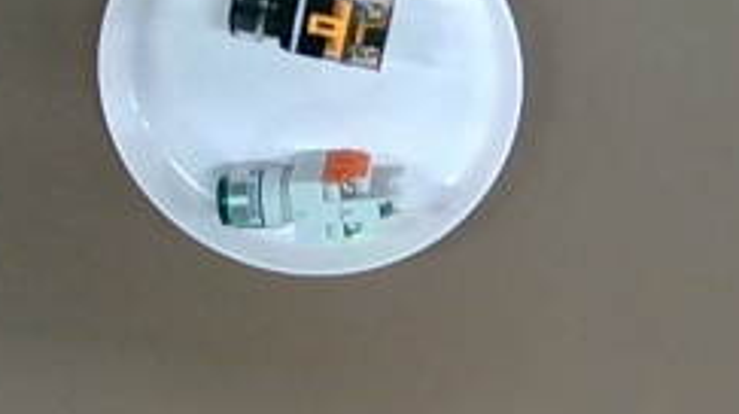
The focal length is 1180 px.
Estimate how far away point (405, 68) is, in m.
0.52
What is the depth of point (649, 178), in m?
0.55
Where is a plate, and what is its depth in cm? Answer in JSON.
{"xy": [202, 101], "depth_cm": 53.2}
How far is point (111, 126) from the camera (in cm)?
52.2
